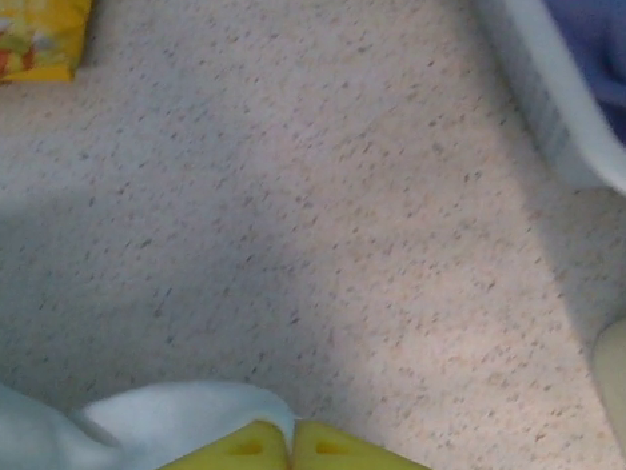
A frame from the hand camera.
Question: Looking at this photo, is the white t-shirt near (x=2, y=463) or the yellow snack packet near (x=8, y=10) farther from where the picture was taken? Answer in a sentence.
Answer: For the white t-shirt near (x=2, y=463) versus the yellow snack packet near (x=8, y=10), the deeper object is the yellow snack packet.

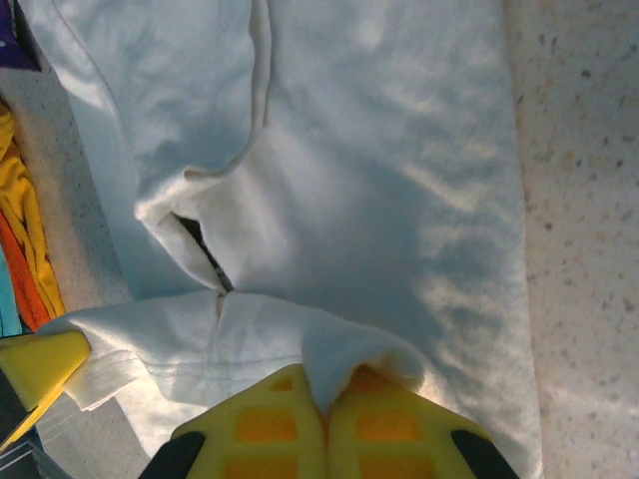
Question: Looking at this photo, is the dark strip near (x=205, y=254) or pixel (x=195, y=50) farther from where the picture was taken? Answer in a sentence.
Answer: For the dark strip near (x=205, y=254) versus pixel (x=195, y=50), the deeper object is the dark strip near (x=205, y=254).

